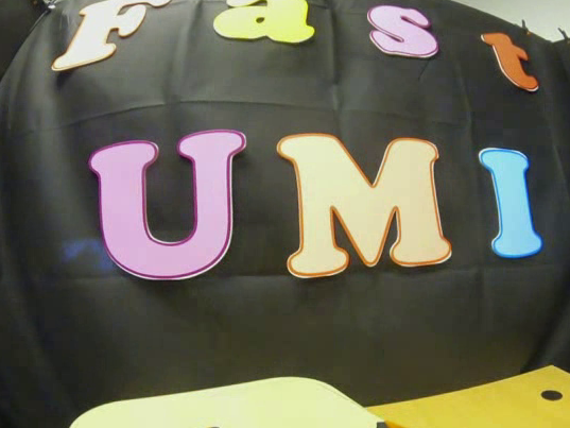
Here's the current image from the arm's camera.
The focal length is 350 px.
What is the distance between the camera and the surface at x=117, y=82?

0.565 m

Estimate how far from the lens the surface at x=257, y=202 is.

0.575 m

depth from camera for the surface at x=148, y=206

0.552 m

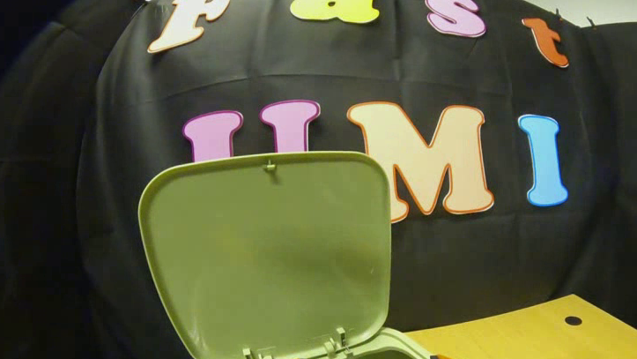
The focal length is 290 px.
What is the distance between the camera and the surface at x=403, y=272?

0.572 m

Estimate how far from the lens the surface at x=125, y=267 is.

0.559 m

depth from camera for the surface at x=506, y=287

0.575 m

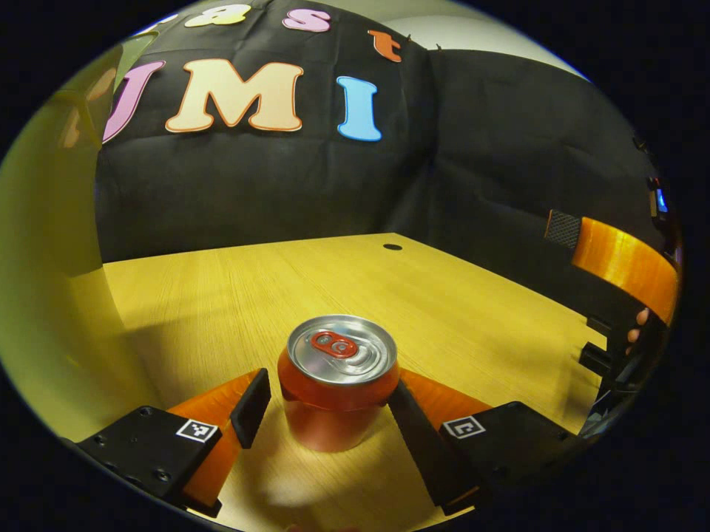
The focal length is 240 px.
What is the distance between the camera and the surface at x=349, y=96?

0.526 m

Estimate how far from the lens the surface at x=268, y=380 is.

0.127 m

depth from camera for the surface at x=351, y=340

0.102 m

